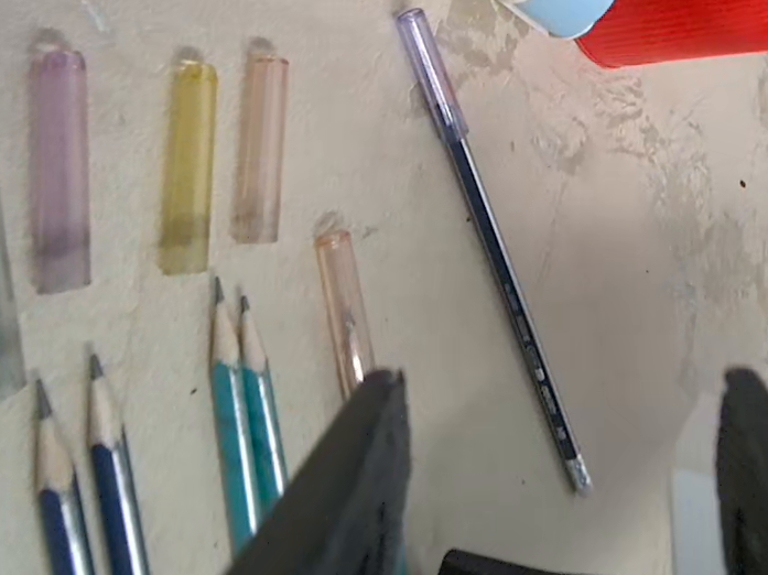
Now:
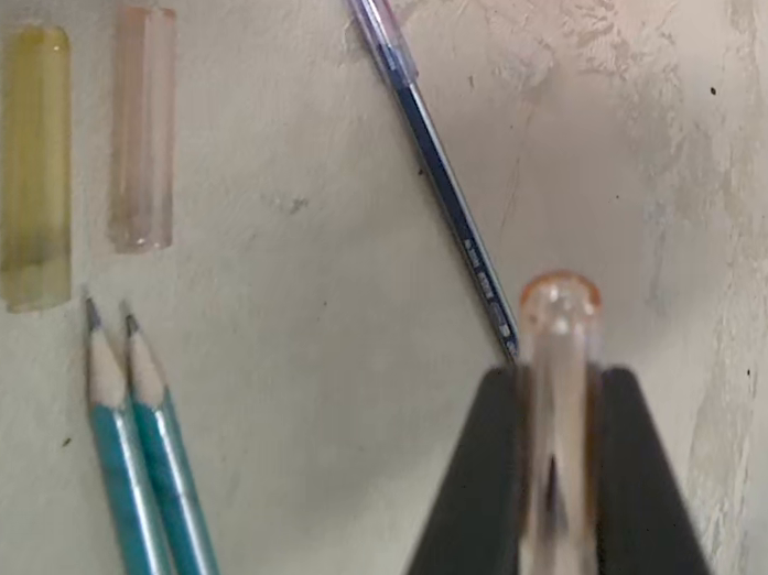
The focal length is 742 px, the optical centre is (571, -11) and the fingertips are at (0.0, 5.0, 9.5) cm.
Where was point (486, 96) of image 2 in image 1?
[526, 161]
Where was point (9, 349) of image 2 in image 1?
[160, 307]
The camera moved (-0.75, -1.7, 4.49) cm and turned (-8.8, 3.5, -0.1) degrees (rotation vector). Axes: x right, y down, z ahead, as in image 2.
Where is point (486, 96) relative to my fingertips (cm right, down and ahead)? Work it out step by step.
Same point in image 1: (526, 161)
Lens distortion: small, but non-square pixels can throw off triangulation
Estimated depth ≈ 26.4 cm
Right of the camera ≈ -3.0 cm
Down from the camera ≈ 3.6 cm
Offset = (right, down, depth) - fingertips = (-3.0, 3.6, 26.4) - (0.0, 5.0, 9.5) = (-3.0, -1.4, 16.9) cm
Is that point where the fingertips would close? no
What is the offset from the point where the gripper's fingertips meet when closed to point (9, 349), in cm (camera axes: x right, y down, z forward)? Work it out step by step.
Same point in image 1: (160, 307)
Lens distortion: small
Corrected for the turn = (160, 307) rotated by (8.8, -3.5, 0.1) degrees = (122, 187)
Disparity in y = 187 - 349 = -162 px
Pixels from centre = 187 - (-11) = 198 px
Depth = (focal length × move down - pixels from centre × move ahead) / disparity = (742 × (-1.7) - 198 × 4.49) / (-162) = (-1261.4 - 889.02) / (-162) = -2150.42 / (-162) = 13.3 cm
Right of the camera ≈ -10.1 cm
Down from the camera ≈ 6.1 cm
Offset = (right, down, depth) - fingertips = (-10.1, 6.1, 13.3) - (0.0, 5.0, 9.5) = (-10.1, 1.1, 3.8) cm
Is that point where the fingertips would close? no
